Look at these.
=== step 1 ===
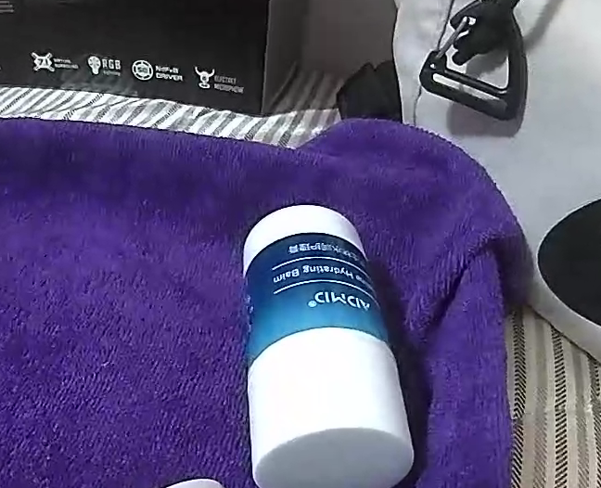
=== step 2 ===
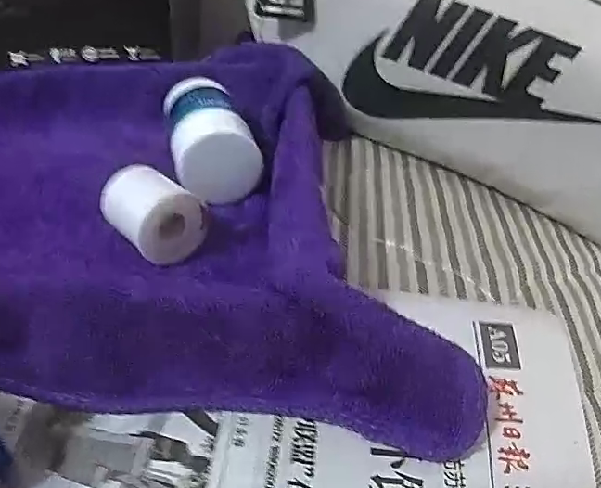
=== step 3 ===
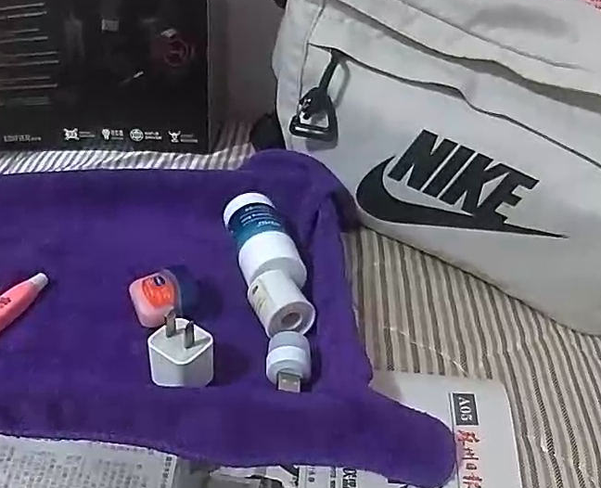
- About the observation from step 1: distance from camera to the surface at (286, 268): 14 cm.
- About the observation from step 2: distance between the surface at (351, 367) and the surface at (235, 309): 3 cm.
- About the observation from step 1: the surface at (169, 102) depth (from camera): 30 cm.
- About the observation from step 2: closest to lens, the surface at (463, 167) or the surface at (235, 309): The surface at (235, 309).
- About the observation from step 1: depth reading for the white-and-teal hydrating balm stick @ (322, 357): 12 cm.
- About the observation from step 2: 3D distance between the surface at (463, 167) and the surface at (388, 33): 8 cm.
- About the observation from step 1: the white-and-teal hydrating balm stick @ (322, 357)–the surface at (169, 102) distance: 22 cm.
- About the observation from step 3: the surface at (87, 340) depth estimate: 31 cm.
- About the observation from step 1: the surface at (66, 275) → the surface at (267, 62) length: 16 cm.
